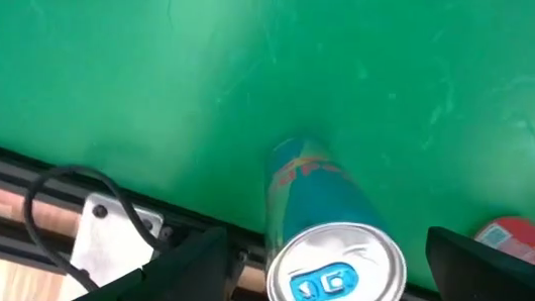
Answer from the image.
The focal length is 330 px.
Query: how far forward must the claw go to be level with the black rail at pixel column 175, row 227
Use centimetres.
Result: 10.8 centimetres.
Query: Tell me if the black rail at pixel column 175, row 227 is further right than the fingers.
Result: No.
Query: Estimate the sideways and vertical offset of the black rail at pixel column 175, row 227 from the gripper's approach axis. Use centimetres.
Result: Left: 9.7 centimetres and down: 5.1 centimetres.
